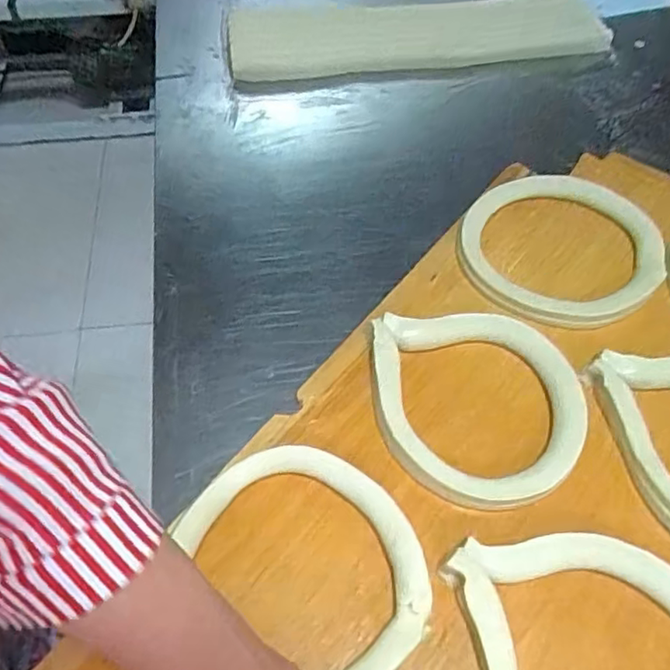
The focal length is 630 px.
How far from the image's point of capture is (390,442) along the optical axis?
466 millimetres

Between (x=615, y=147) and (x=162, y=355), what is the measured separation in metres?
0.55

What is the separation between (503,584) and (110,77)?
199.6cm

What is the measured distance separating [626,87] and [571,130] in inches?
5.03

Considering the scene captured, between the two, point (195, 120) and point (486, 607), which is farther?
point (195, 120)

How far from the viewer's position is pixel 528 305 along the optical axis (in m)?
0.55

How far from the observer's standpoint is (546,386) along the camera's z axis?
0.49 metres

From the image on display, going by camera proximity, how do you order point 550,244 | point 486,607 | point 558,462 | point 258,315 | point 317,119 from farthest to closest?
point 317,119, point 550,244, point 258,315, point 558,462, point 486,607

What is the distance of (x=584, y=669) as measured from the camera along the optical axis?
39.1cm

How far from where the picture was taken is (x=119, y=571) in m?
0.27

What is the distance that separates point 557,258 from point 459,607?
33.7 cm

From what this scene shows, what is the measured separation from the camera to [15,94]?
2163 mm

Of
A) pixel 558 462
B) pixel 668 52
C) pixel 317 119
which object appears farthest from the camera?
pixel 668 52

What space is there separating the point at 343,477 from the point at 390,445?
4.9cm

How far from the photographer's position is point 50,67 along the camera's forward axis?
205.0 cm

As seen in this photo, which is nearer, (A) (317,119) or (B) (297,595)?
(B) (297,595)

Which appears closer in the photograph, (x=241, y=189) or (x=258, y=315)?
(x=258, y=315)

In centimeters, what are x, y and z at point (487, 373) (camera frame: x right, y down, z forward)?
(12.2, 3.1, 50.2)

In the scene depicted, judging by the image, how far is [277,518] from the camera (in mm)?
427

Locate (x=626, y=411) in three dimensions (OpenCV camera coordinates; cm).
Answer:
(22.3, 5.8, 48.2)

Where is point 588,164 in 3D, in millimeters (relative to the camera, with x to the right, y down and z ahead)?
(273, -183, 675)

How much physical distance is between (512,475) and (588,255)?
253mm

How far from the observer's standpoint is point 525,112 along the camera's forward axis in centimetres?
79.0
